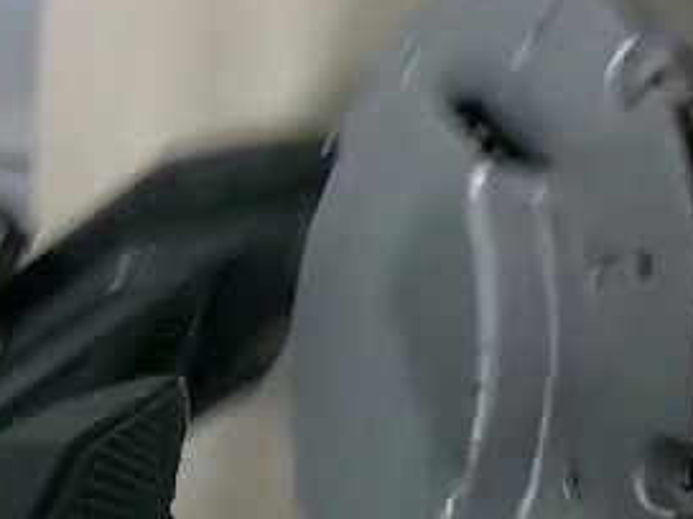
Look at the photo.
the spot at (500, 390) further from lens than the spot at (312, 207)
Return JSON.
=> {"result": false}
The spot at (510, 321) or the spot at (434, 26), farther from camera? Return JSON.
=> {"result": "spot at (434, 26)"}
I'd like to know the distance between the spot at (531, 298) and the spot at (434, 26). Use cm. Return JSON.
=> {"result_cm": 4.1}
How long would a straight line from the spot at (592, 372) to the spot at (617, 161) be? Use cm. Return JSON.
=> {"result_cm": 1.9}
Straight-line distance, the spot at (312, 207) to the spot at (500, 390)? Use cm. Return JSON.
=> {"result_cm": 5.8}
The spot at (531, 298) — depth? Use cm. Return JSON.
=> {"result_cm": 9.0}
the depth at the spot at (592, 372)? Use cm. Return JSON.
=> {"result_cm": 8.6}
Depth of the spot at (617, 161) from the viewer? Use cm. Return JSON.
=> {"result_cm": 8.7}
